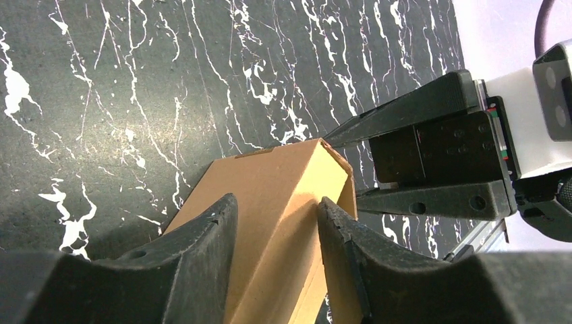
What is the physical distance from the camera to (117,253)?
20.7 centimetres

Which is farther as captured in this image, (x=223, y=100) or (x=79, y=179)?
(x=223, y=100)

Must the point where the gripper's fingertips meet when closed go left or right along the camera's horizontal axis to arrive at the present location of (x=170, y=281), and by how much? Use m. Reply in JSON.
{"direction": "left", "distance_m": 0.020}

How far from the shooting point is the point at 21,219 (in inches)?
6.99

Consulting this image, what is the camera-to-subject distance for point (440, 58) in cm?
54.1

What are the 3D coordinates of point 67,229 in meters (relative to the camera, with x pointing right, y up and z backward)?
(-0.141, -0.043, -0.191)

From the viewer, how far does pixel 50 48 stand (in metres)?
0.19

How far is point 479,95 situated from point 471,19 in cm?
59.4

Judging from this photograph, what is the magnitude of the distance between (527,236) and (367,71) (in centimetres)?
57.7

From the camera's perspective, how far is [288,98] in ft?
1.02

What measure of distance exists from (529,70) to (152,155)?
24.8cm

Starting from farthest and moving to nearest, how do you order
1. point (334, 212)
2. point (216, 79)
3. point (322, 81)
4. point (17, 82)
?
point (322, 81) → point (216, 79) → point (17, 82) → point (334, 212)

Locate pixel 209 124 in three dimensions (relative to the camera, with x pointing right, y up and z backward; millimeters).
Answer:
(-63, 35, -256)

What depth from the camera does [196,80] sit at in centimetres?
25.1

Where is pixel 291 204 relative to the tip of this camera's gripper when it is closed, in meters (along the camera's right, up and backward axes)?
(0.008, -0.001, 0.012)

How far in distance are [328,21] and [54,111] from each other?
30.3 cm

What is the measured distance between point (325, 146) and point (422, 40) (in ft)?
1.51

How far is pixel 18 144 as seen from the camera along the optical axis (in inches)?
7.04

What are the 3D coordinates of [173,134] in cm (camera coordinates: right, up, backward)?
(-8.7, 2.4, -23.7)

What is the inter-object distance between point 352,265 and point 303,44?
0.999 feet

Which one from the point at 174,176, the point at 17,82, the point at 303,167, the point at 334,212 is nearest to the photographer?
the point at 334,212

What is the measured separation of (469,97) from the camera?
15.7 cm

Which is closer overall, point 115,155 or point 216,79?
point 115,155

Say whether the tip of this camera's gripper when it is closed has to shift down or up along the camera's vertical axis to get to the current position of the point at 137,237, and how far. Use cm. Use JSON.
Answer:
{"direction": "down", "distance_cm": 3.7}

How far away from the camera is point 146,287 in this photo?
0.05 meters

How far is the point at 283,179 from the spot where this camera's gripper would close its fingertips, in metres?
0.01
